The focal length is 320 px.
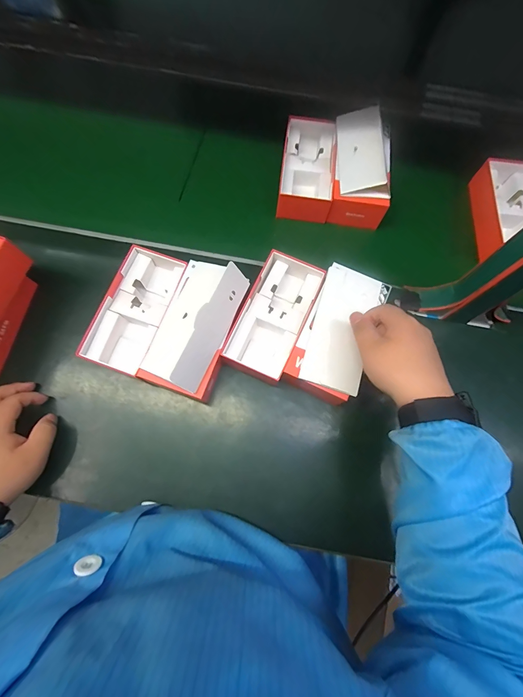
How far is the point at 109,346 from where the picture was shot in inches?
17.87

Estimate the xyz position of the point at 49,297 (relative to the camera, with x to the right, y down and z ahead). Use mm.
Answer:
(-346, -84, 523)

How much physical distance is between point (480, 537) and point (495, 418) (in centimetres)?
30.7

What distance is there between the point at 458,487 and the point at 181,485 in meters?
0.324

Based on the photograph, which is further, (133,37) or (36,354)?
(133,37)

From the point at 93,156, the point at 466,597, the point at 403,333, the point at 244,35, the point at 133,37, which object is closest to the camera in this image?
the point at 466,597

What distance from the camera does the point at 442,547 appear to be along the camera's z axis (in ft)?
0.882

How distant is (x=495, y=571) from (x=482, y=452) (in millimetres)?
90

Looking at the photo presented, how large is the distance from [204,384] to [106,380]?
16.0cm

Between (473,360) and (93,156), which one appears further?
(93,156)

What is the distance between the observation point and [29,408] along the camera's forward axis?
426mm

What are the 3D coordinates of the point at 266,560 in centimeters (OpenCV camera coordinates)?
(0.6, 24.6, 37.2)

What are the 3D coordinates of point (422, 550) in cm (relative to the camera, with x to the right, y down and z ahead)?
(14.2, 17.9, 28.4)

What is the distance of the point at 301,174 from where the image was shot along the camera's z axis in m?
0.566

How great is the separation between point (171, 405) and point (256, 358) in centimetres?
14.5

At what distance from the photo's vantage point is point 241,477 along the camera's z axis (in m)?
0.432

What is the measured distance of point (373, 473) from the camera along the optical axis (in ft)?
1.444

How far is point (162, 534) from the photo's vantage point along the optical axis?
31.1 centimetres

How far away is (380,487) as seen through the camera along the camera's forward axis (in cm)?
43.5

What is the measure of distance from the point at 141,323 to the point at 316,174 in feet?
1.293

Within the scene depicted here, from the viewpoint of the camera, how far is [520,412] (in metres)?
0.492

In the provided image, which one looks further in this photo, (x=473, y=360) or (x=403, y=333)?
(x=473, y=360)

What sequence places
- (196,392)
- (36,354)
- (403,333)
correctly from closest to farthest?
(403,333), (196,392), (36,354)
